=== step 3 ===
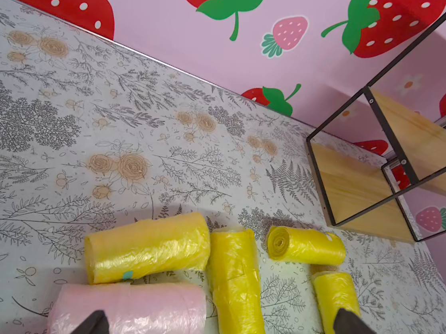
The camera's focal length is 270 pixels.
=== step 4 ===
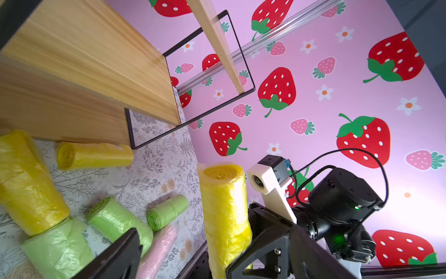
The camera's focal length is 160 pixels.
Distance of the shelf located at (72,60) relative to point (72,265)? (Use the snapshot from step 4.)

10.6 inches.

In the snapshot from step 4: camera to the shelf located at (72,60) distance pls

7.5 inches.

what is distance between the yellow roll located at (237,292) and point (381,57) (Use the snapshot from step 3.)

21.9 inches.

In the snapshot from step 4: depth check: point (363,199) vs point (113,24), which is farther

Point (113,24).

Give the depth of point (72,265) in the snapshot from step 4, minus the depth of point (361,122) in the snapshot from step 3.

-17.9 inches.

